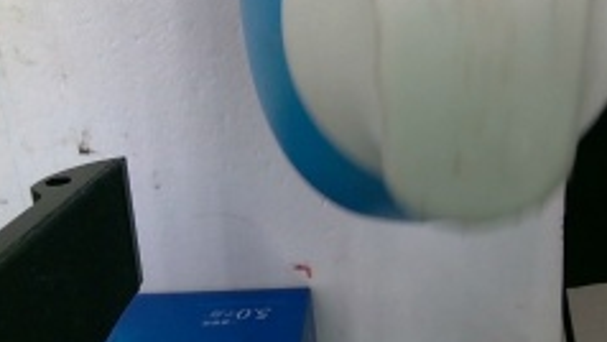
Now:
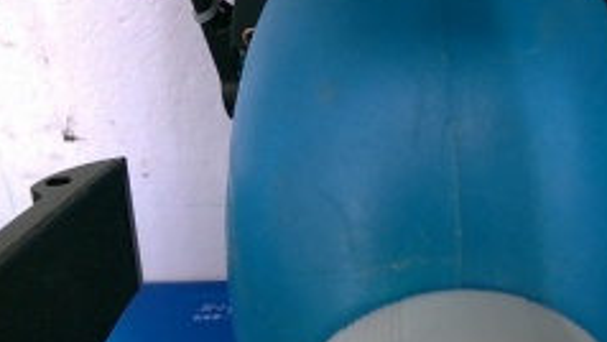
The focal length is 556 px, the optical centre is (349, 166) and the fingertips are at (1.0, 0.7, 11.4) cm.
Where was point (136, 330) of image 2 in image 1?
[145, 334]
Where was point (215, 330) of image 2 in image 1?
[223, 334]
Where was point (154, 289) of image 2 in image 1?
[161, 298]
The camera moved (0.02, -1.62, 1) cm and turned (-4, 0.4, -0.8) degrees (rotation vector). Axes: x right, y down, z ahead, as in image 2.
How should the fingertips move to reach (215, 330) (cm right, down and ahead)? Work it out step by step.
Match in image 1: (223, 334)
Lens distortion: small
Corrected for the turn = (223, 334) rotated by (4, -0.4, 0.8) degrees = (219, 291)
Parallax in y = 291 − 330 = -39 px
Pixels from centre = 291 − 166 = 125 px
Depth = (focal length × move down − pixels from centre × move ahead) ÷ parallax = (556 × (-1.62) − 125 × 1) ÷ (-39) = (-900.72 − 125) ÷ (-39) = -1025.72 ÷ (-39) = 26.3 cm
Right of the camera = (x − centre x) × depth ÷ focal length = (215 − 349) × 26.3 ÷ 556 = -6.3 cm
Down from the camera = (y − centre y) × depth ÷ focal length = (330 − 166) × 26.3 ÷ 556 = 7.8 cm
From the fingertips = (right, down, depth) − fingertips = (-6.3, 7.8, 26.3) − (1.0, 0.7, 11.4) = (-7.3, 7.1, 14.9) cm
Between the fingers? no
